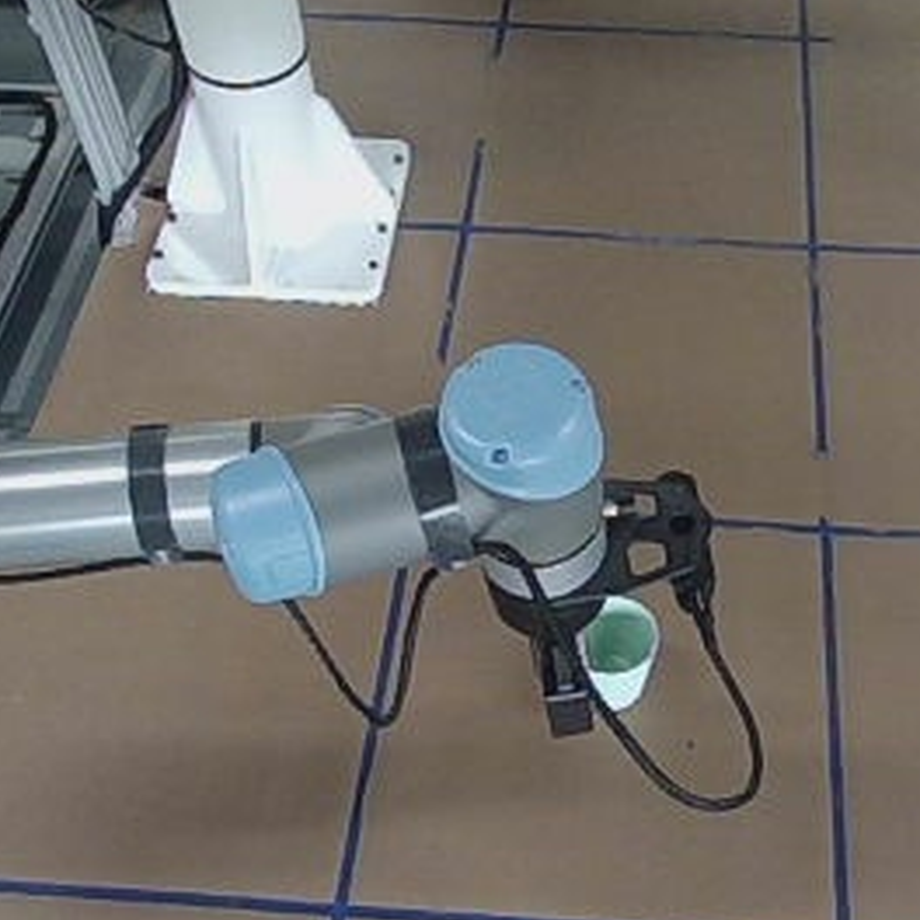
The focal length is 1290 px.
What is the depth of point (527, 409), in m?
0.609
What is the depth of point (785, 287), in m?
1.434
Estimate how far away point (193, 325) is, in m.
1.396
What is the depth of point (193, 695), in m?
1.133
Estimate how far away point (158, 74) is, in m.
1.335
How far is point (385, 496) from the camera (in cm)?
62.0
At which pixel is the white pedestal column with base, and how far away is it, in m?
(277, 196), 1.383 m
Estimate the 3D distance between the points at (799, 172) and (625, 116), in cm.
23.2
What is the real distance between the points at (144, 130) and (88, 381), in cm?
28.7
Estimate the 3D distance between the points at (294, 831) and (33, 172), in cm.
204.5
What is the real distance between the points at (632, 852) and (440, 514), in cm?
51.4
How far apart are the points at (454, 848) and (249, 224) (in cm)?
72.4
